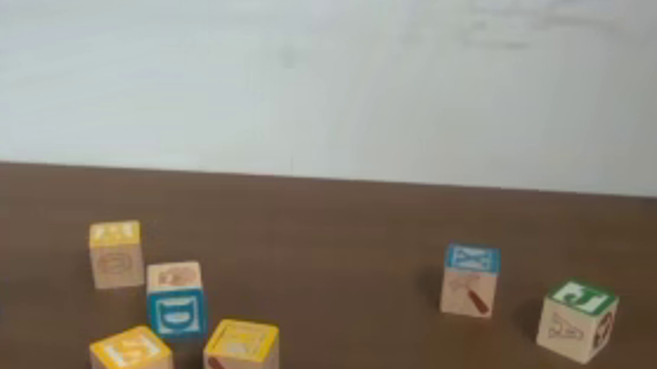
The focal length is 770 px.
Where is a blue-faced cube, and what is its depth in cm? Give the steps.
Pixel: (178, 299)
Edges: (172, 263), (180, 338)
Apparent size = sqrt((180 - 172)^2 + (338 - 263)^2) = 75 px
Physical size: about 4.3 cm
Distance from the camera = focal length * physical size / apparent size = 770 * 4.3 / 75 = 44.1 cm
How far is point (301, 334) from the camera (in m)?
0.438
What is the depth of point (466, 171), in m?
0.619
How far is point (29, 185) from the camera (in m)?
0.616
